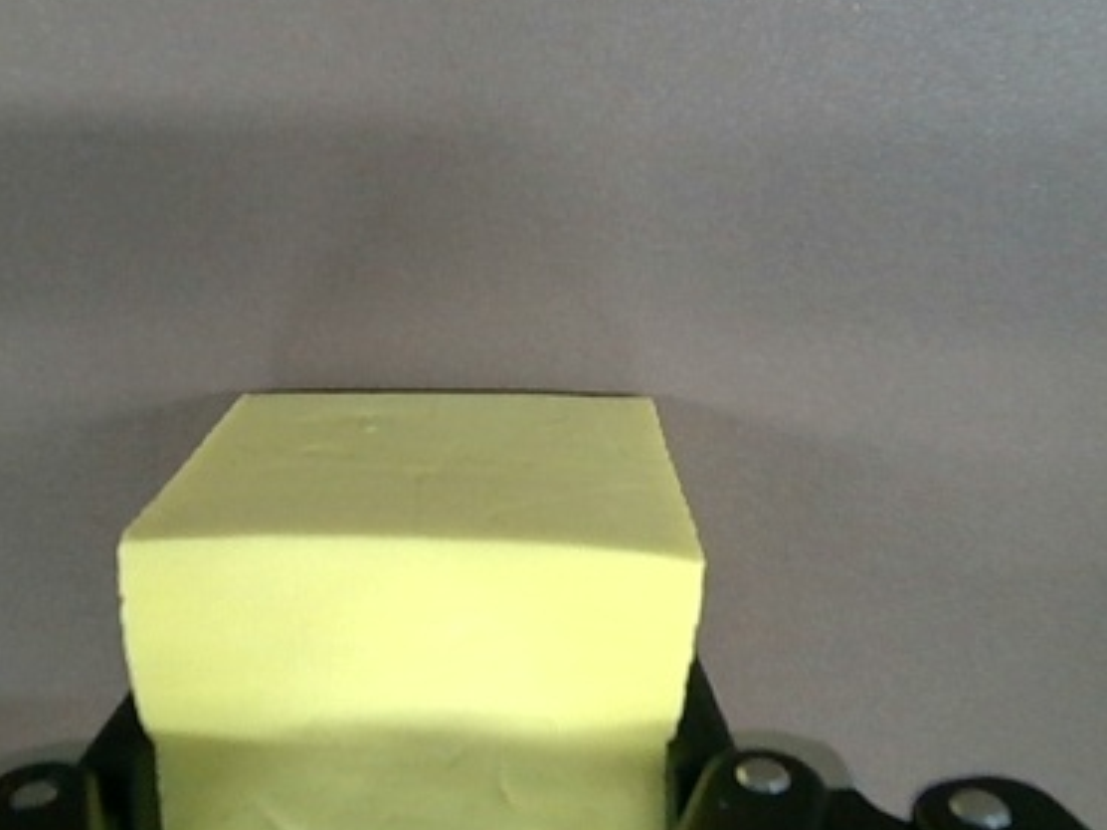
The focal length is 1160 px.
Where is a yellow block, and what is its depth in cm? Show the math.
Position in the image: (410, 613)
Opposite edges: (132, 676), (684, 676)
Span in pixels = 684 − 132 = 552 px
Physical span ≈ 5.8 cm
Distance = focal length × physical span ÷ span in pixels = 1160 × 5.8 ÷ 552 = 12.2 cm
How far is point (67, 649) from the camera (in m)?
0.187
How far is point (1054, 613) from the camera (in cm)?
18.5
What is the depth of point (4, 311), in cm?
17.8
